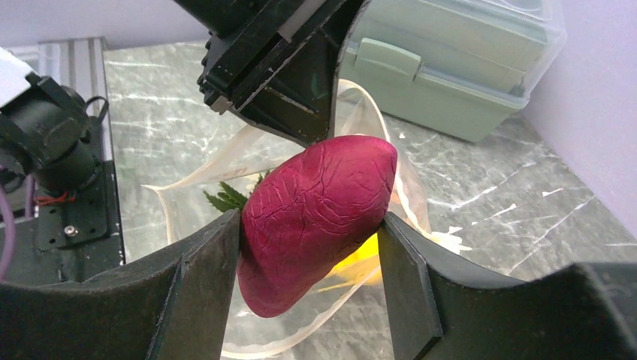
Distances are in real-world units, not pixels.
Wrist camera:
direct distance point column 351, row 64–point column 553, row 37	26.2cm
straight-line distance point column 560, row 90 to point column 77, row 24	83.8cm
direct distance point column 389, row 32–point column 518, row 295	47.7cm
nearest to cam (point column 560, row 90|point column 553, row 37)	point column 553, row 37
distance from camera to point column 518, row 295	4.3cm
